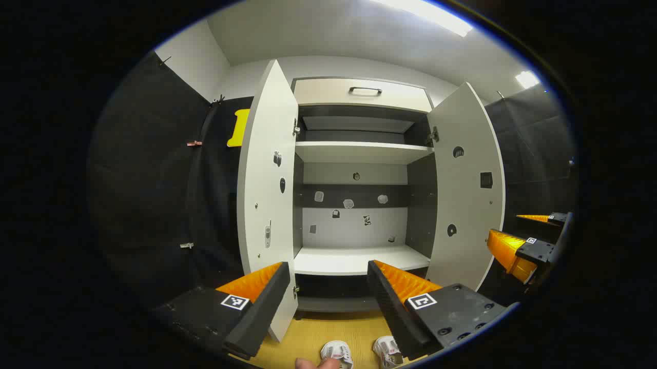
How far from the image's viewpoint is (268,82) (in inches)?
9.76

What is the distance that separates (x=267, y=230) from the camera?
294mm

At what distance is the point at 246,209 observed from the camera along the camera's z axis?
0.224 metres

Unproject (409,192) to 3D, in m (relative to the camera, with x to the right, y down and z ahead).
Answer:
(0.375, 0.034, 0.690)

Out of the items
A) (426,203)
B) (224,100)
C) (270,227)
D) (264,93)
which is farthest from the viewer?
(224,100)

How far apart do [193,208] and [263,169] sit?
88.6 cm

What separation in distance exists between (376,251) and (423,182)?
1.221ft

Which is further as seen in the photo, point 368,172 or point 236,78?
point 236,78

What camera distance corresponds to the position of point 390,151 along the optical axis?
0.543 m

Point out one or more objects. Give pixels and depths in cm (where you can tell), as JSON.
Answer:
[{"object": "tall white shoe cabinet", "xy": [359, 153], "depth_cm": 59.1}, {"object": "yellow wooden floor", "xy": [329, 328]}]

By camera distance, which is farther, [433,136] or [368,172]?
[368,172]

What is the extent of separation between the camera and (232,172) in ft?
2.864

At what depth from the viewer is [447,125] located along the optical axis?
37.2 centimetres

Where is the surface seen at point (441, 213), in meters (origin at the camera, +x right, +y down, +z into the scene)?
(0.354, 0.097, 0.419)

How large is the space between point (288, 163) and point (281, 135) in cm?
10.0

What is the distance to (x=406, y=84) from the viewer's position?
19.40 inches

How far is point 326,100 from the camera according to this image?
19.86 inches

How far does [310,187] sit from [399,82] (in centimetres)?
65.7
